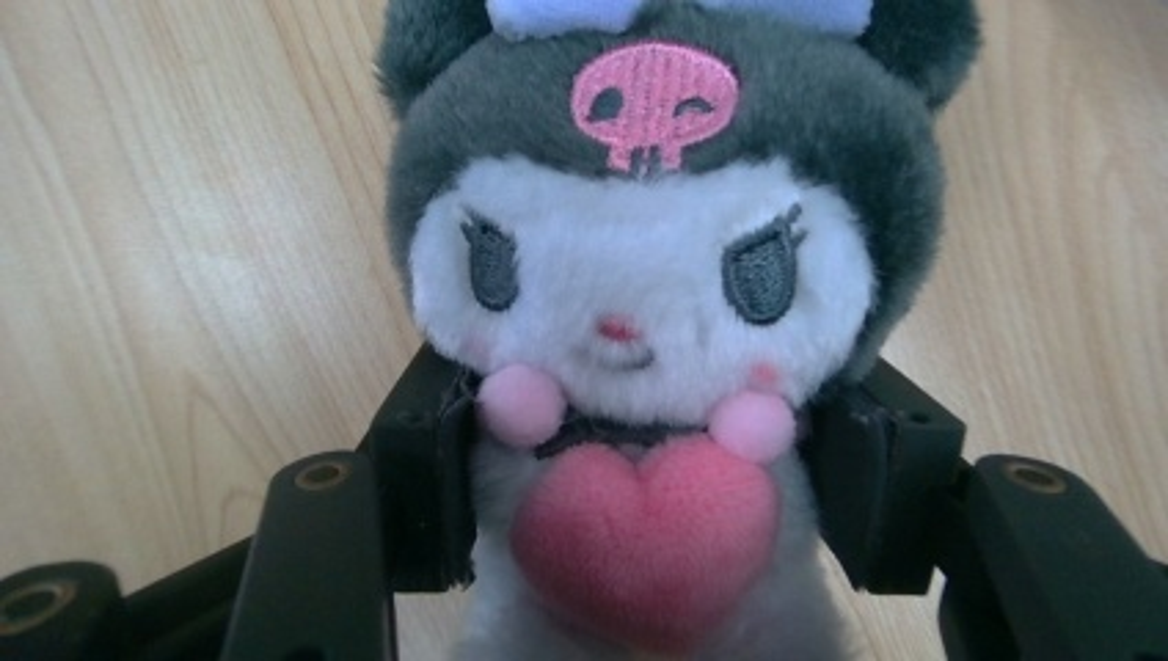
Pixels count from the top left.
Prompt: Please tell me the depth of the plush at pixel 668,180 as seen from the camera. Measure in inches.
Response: 2.4 in

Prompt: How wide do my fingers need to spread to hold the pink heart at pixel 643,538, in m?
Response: 0.024 m

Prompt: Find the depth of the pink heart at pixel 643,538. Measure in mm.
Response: 62 mm

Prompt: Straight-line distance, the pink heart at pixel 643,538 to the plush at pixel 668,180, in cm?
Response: 3.7 cm

